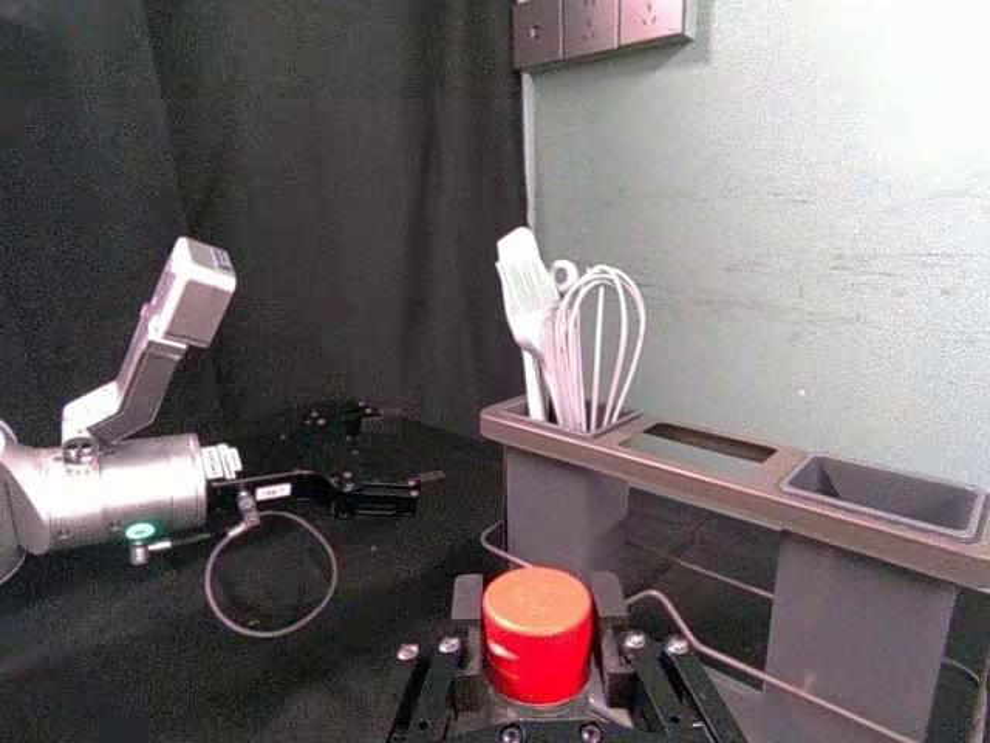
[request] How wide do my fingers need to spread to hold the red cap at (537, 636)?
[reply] 26 mm
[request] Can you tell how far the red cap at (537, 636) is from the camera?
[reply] 135 mm
